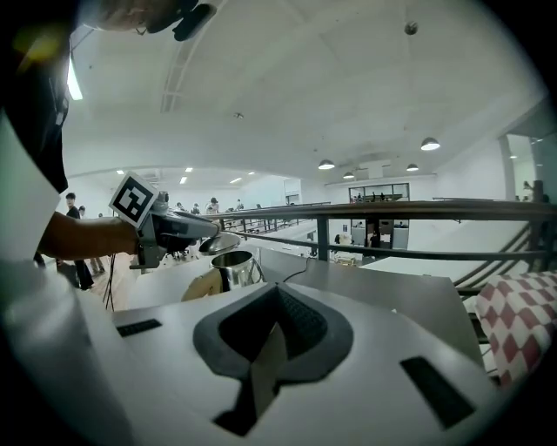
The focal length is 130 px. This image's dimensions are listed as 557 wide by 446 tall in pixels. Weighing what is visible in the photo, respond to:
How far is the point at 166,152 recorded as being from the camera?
7.395 ft

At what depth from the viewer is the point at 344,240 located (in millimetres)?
6893

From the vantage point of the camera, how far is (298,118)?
9.993 feet

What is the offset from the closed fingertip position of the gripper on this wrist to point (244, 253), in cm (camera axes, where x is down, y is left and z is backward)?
(2.7, 7.5, -19.6)

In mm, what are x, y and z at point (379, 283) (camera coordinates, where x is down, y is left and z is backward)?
(225, -352, -369)

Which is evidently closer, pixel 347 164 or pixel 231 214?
pixel 231 214

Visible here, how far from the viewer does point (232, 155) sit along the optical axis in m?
3.314

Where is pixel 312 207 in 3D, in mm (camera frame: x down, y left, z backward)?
(-70, -196, -747)

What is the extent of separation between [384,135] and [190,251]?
7.141m

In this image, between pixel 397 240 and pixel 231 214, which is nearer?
pixel 231 214

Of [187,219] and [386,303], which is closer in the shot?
[187,219]

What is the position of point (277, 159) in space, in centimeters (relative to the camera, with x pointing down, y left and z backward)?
(-205.3, 6.9, -425.3)

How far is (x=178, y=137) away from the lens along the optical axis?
2.251 metres

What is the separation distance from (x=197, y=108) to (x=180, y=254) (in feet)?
12.228

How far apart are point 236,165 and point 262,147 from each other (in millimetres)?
965

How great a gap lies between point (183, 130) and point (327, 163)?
405.2cm

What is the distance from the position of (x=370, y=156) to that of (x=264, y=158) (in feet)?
14.855

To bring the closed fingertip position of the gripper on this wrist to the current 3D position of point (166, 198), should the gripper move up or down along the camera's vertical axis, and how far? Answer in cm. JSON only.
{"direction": "up", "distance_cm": 9.7}

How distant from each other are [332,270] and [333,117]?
424.5 centimetres

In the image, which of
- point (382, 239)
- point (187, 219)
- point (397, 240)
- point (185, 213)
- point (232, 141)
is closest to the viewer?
point (187, 219)

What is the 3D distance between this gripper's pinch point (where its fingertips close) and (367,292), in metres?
0.417

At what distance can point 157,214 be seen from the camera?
18.5 cm

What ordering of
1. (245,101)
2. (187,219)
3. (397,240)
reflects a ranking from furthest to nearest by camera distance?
1. (397,240)
2. (245,101)
3. (187,219)

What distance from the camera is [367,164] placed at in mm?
4842

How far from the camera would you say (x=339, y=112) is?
2846 millimetres

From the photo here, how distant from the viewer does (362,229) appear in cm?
640.9

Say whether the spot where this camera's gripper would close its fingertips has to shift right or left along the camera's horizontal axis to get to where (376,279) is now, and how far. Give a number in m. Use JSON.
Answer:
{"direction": "right", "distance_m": 0.368}
